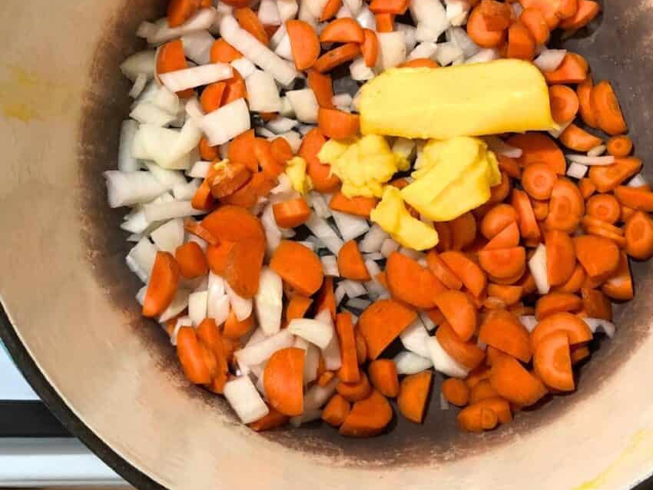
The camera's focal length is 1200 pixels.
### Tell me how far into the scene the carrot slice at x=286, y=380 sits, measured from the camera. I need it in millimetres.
Its depth is about 412 mm.

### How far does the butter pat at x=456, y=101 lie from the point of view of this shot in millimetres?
I'd say 416 mm.

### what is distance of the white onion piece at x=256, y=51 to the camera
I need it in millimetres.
The camera is 450 mm from the white onion piece at x=256, y=51.

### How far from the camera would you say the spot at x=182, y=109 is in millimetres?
The camera is 447 mm from the spot at x=182, y=109.

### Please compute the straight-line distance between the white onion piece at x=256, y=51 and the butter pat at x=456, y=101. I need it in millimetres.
Roughly 83 mm.

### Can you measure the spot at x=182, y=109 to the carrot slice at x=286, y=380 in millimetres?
About 109 mm, straight-line.

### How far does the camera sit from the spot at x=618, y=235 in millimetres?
Roughly 435 mm.

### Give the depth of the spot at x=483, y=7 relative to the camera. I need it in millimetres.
It's about 444 mm away.

